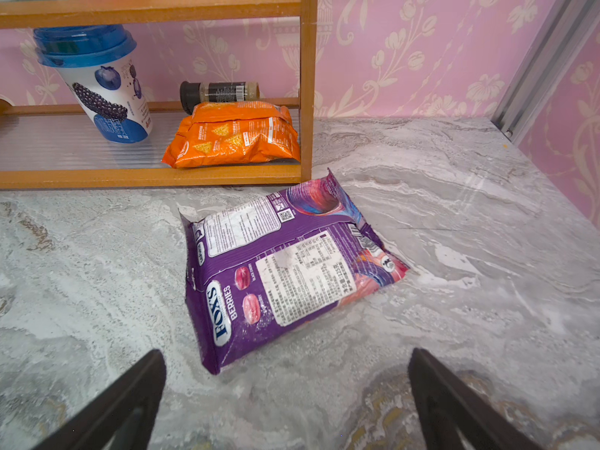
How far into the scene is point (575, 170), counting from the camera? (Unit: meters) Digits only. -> 0.334
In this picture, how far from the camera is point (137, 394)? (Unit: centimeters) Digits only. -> 7.6
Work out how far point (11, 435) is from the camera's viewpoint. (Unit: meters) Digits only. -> 0.138
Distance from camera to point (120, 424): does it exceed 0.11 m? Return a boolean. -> False
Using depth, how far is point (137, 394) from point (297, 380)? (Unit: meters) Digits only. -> 0.107
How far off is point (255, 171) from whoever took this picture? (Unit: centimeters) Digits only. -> 26.7
